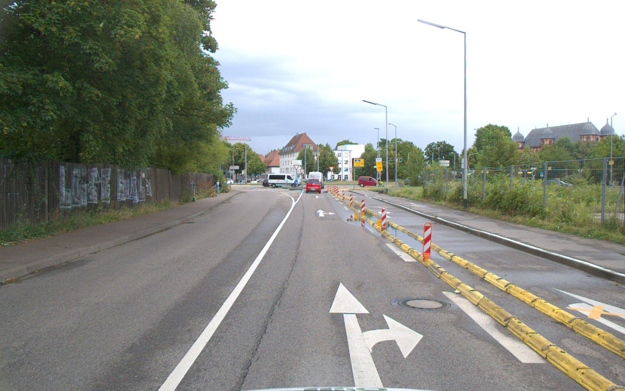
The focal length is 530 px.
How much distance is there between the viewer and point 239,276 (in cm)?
802

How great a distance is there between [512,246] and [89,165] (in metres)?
14.0

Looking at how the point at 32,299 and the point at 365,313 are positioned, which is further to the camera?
the point at 32,299

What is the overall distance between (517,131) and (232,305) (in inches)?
1530

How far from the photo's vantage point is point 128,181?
72.1 feet

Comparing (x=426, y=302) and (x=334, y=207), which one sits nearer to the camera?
(x=426, y=302)

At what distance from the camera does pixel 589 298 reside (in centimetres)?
683

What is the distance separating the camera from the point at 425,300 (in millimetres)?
6515

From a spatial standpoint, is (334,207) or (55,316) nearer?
(55,316)

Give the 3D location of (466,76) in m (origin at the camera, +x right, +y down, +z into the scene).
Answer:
(7.27, -5.41, 25.69)

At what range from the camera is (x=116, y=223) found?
16029mm

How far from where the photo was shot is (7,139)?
15.5 m

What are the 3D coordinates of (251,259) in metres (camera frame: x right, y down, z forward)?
(-1.22, 1.19, 9.71)

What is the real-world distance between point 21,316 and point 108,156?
49.3ft

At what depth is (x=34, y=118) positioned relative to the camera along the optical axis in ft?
36.3

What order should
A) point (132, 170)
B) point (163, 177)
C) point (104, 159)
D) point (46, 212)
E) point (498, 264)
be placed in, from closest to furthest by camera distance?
point (498, 264) → point (46, 212) → point (104, 159) → point (132, 170) → point (163, 177)

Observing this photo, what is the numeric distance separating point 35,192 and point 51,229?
126 cm

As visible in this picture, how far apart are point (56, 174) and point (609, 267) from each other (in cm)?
1462

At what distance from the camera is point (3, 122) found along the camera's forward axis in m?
10.4

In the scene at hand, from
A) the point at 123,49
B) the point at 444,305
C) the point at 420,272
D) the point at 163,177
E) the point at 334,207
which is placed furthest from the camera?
the point at 163,177

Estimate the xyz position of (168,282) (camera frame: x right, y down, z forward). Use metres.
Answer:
(-2.17, 1.25, 7.61)

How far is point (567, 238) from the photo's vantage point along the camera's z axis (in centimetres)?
1265

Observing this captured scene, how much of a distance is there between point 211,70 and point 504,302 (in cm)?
2028
